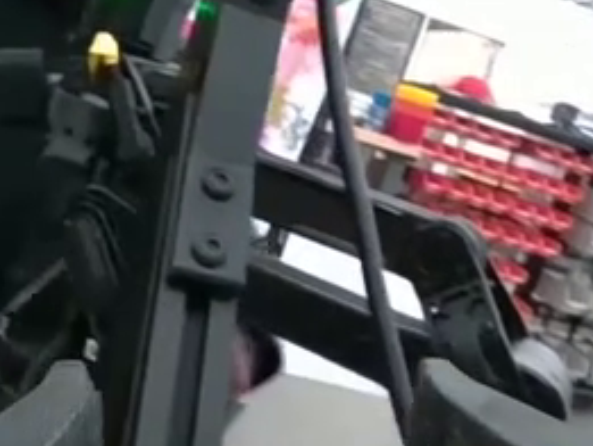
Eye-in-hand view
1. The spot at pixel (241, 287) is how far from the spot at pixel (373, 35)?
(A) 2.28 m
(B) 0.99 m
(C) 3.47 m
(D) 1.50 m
(C)
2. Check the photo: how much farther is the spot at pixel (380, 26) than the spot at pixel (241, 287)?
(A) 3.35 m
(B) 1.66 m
(A)
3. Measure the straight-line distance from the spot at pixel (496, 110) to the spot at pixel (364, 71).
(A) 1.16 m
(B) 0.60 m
(B)
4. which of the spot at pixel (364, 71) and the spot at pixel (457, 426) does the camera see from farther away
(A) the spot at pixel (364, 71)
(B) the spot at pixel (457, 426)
(A)
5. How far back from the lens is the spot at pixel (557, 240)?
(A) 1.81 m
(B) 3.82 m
(B)
